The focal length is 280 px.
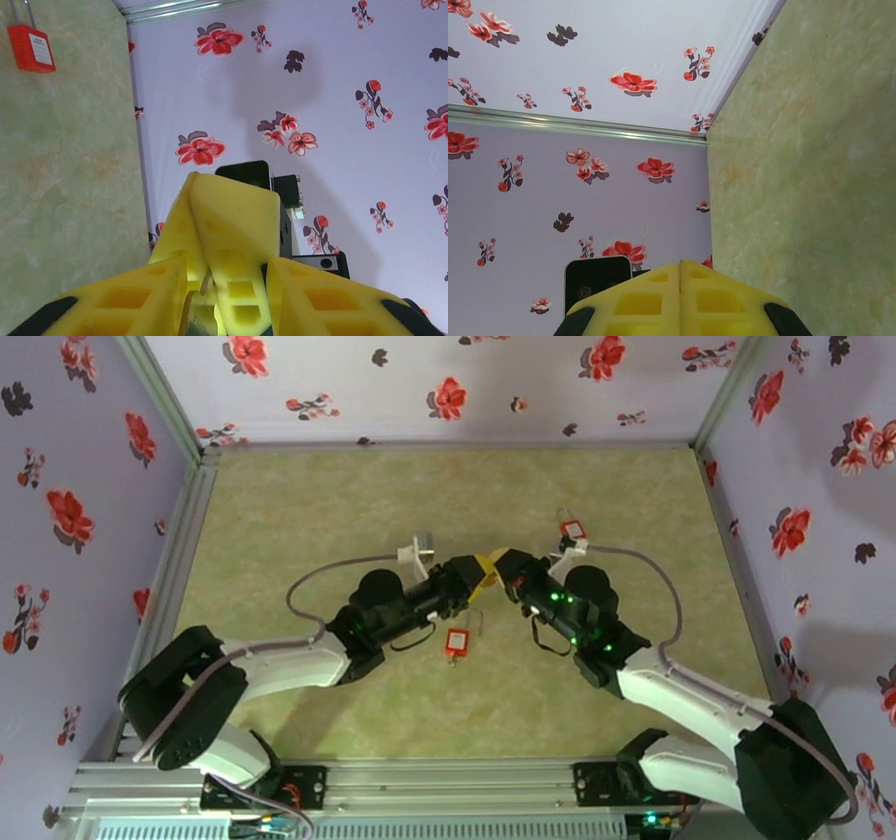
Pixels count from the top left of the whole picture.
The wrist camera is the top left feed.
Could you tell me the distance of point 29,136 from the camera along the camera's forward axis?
1.024 feet

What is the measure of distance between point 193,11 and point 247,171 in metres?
0.631

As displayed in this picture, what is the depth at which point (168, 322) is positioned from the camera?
0.228 feet

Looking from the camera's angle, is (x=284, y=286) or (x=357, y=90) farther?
(x=357, y=90)

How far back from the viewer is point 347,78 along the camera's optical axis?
2.130 feet

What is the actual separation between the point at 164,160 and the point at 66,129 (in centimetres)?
30.5

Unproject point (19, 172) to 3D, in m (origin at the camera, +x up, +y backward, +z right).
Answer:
(-0.005, -0.291, -0.219)

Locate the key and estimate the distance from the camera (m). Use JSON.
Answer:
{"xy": [198, 311], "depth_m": 0.096}

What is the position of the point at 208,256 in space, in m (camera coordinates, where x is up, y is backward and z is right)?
(-0.031, -0.096, -0.005)

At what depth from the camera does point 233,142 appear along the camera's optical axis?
664 millimetres

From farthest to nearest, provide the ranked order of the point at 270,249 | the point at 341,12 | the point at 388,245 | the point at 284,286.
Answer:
the point at 341,12
the point at 388,245
the point at 270,249
the point at 284,286

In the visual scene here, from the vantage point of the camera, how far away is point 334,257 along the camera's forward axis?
0.154m

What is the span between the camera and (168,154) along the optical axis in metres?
0.674

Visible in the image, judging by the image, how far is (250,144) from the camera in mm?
659

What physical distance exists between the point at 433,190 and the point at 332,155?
23.6cm

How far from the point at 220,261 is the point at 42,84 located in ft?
1.197

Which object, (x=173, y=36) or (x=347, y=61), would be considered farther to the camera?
(x=173, y=36)

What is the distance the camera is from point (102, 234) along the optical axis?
433 millimetres
